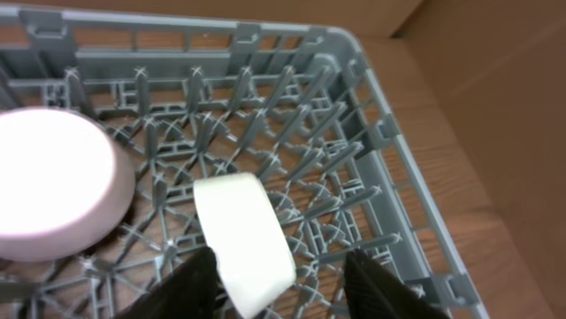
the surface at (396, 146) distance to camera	0.336m
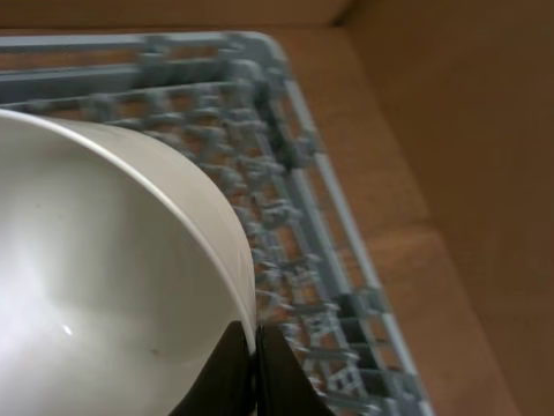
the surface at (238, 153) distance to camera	0.476m
